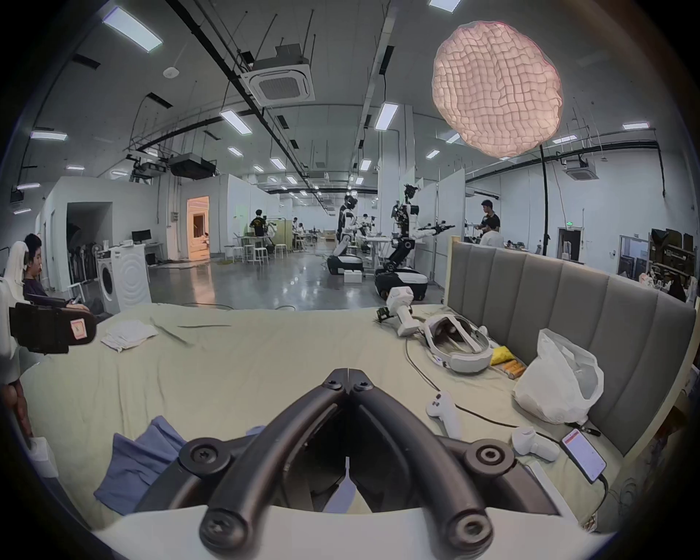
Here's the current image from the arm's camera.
What's the depth of pixel (382, 155) in this frame? [m] Format: JSON
Answer:
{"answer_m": 5.37}
What's the depth of pixel (260, 202) in this frame? [m] Format: JSON
Answer:
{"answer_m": 6.65}
What's the depth of pixel (475, 405) in this frame? [m] Format: JSON
Answer:
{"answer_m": 0.39}
What's the depth of pixel (499, 391) in this frame? [m] Format: JSON
Answer:
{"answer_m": 0.41}
What's the depth of pixel (435, 136) in this frame? [m] Format: JSON
Answer:
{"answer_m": 5.41}
